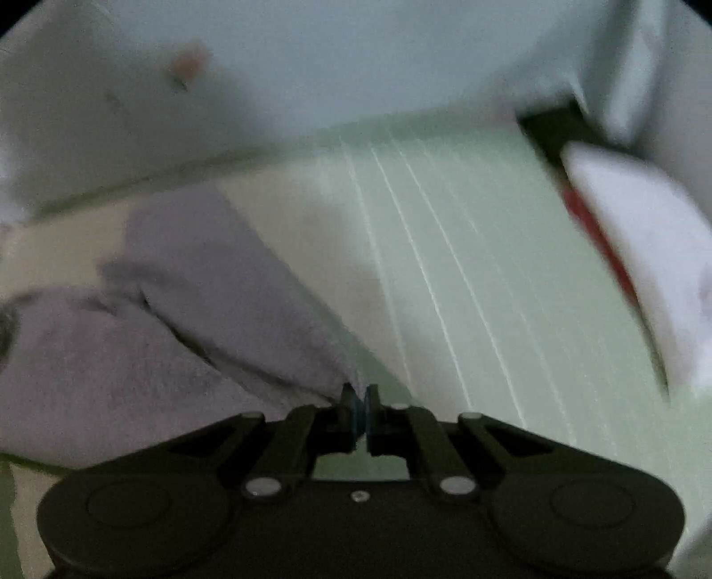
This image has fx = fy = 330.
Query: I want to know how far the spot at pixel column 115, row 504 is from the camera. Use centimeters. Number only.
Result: 4
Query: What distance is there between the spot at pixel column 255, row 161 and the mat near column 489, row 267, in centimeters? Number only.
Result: 33
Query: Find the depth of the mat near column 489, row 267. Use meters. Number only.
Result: 0.28
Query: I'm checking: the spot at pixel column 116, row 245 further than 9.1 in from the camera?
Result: Yes.
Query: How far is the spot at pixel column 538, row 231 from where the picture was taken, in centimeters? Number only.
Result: 31
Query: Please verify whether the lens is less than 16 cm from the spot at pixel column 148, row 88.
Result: No.
